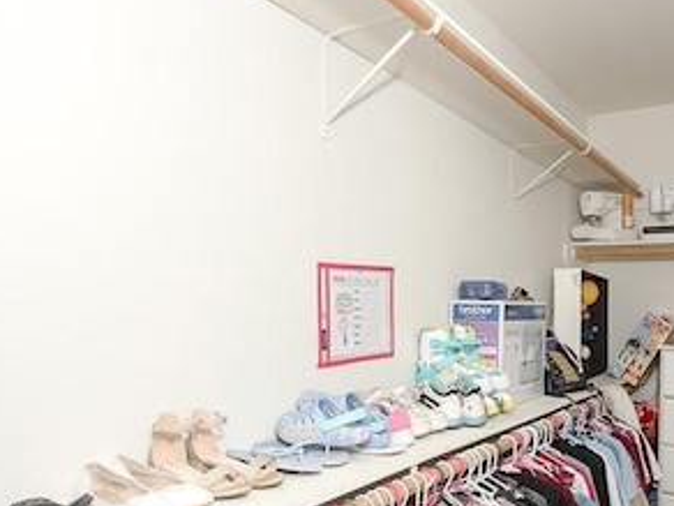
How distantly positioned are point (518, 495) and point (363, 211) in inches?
34.6

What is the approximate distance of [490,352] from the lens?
1.99 metres

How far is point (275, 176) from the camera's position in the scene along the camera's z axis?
150 centimetres

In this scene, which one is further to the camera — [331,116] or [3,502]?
[331,116]

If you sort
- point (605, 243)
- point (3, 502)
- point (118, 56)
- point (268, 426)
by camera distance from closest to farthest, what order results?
point (3, 502), point (118, 56), point (268, 426), point (605, 243)

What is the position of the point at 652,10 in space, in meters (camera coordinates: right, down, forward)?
(1.05, -0.80, 1.95)

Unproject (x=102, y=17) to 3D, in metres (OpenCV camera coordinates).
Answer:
(-0.40, -0.41, 1.21)

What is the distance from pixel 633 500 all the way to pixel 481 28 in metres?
1.69

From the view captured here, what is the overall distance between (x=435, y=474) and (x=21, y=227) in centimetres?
93

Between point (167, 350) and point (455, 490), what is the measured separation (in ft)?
2.49

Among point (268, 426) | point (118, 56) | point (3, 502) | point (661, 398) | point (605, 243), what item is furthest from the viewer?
point (605, 243)

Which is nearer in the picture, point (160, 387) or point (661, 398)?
point (160, 387)

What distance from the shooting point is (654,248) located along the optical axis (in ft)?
8.75

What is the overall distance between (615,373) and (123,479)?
2.50 meters

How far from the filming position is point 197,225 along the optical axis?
52.5 inches

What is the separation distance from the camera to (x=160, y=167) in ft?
4.18

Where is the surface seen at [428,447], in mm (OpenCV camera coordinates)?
(231, 481, 1440)

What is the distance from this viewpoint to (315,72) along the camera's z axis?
1.64 m

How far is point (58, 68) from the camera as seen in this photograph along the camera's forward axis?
1137 mm

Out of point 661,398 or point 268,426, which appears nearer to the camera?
point 268,426

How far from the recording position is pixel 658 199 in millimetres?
2687

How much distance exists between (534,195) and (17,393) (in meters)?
2.31

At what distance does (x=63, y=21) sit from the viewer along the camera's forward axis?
3.78ft
